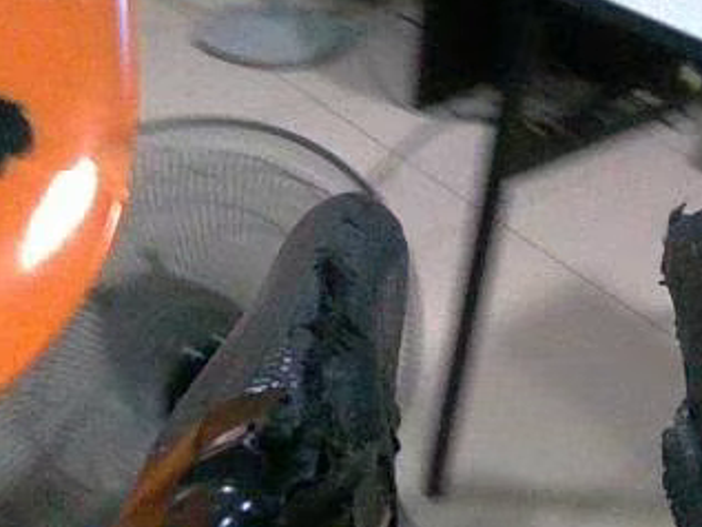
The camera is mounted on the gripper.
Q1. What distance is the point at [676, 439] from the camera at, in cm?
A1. 8.8

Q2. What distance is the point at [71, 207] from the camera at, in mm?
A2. 270

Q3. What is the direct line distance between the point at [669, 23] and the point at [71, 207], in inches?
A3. 16.5

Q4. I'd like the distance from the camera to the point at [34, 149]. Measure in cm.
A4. 26.9

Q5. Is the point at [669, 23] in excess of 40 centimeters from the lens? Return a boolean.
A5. True

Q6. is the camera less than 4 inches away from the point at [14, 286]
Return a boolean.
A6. False

